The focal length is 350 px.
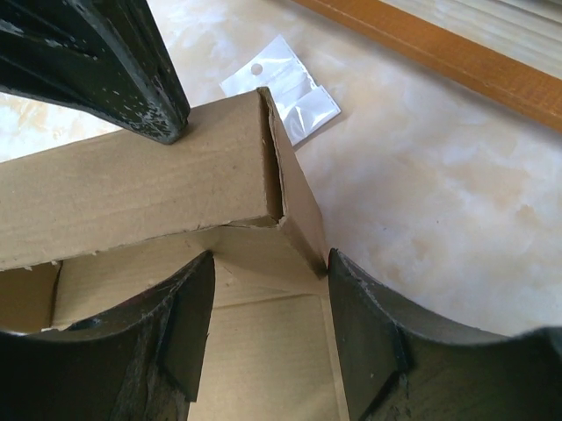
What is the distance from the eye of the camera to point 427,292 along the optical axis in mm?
168

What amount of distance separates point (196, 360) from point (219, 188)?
57mm

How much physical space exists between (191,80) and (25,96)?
16.1cm

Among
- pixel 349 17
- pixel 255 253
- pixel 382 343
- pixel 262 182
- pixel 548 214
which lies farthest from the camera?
pixel 349 17

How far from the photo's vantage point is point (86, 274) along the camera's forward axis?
220 millimetres

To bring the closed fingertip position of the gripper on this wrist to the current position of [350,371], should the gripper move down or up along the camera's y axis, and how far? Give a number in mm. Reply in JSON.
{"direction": "down", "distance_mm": 29}

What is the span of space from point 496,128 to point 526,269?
0.07 m

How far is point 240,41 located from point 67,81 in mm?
171

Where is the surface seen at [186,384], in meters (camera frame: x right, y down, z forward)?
(-0.028, 0.050, 0.100)

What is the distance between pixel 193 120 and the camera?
12.1 centimetres

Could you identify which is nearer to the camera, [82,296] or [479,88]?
[479,88]

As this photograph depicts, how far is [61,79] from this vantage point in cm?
9.7

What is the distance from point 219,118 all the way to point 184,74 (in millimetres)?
154

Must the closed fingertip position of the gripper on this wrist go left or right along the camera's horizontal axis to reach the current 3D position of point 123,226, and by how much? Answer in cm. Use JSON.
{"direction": "left", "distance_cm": 4.8}

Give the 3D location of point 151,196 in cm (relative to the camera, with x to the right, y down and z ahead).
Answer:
(-4.3, -0.6, 11.3)

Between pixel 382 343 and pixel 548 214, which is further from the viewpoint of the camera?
pixel 548 214

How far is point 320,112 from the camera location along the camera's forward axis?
0.666 ft

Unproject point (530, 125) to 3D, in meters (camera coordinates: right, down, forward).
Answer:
(0.130, -0.045, 0.177)

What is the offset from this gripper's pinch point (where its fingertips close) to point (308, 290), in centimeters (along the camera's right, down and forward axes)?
(1.8, 1.9, 2.6)

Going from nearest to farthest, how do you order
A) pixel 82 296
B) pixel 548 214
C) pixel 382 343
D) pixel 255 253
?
1. pixel 382 343
2. pixel 255 253
3. pixel 548 214
4. pixel 82 296

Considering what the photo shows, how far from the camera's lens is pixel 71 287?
0.22 meters

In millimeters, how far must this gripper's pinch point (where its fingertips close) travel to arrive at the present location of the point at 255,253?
20

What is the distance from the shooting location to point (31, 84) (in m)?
0.10

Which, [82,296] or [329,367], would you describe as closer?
[329,367]

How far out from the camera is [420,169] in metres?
0.18

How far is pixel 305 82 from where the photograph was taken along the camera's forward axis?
21.2 cm

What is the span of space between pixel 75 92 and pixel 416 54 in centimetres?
16.3
